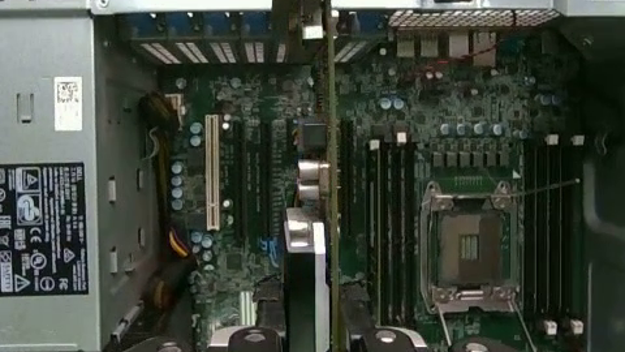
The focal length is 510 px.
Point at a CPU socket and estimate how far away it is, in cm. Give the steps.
Position in the image: (468, 237)
Edges: (467, 194), (469, 308)
Apparent span = sqrt((469 - 467)^2 + (308 - 194)^2) = 114 px
Physical span: about 8.7 cm
Distance from the camera = focal length * physical span / apparent span = 510 * 8.7 / 114 = 38.9 cm
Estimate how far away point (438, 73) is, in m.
0.386
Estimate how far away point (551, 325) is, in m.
0.381
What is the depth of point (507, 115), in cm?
39.6
